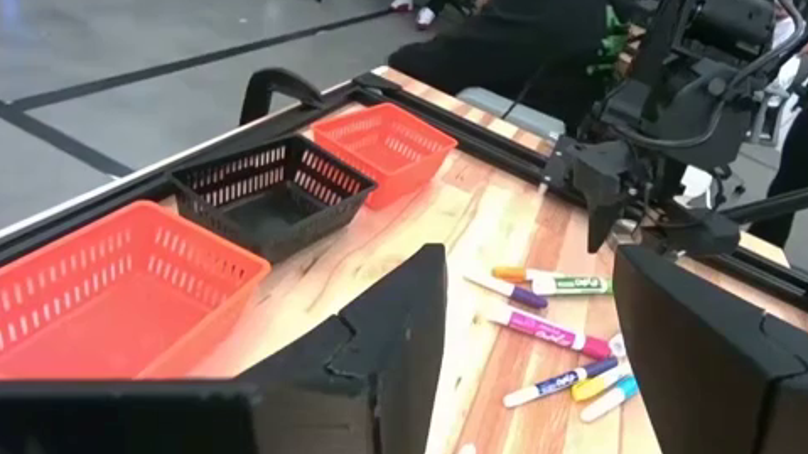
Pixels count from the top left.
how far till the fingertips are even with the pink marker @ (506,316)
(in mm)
338 mm

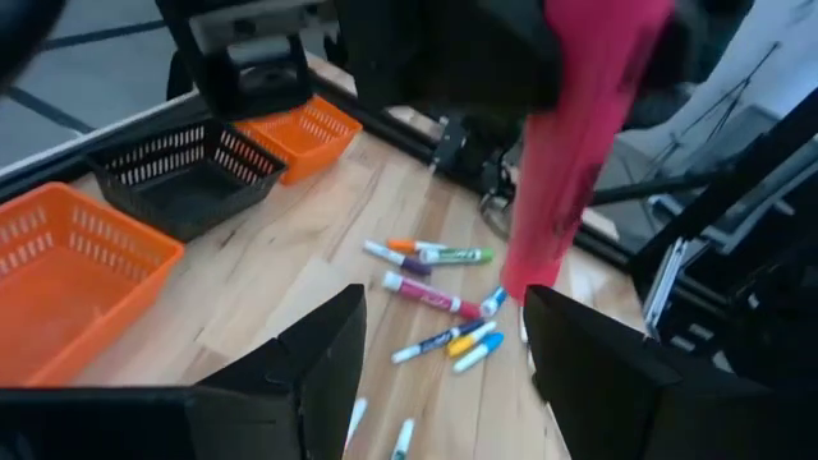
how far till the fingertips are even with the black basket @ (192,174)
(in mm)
361 mm

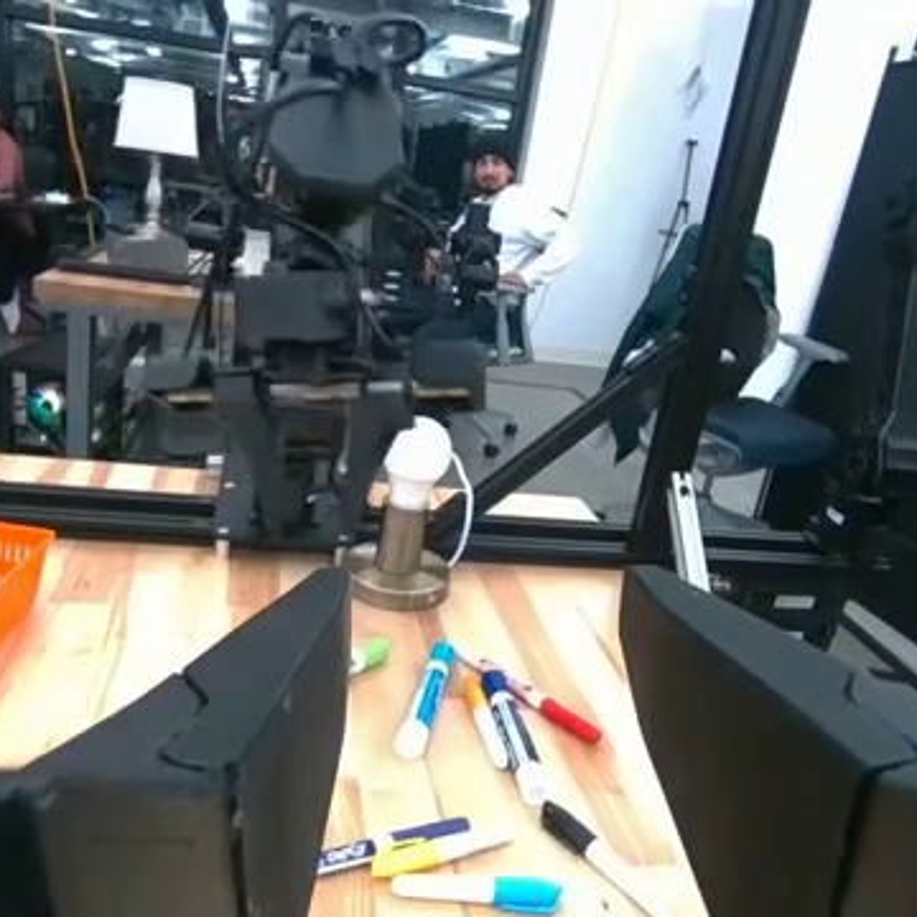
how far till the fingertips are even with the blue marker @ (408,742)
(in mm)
326 mm

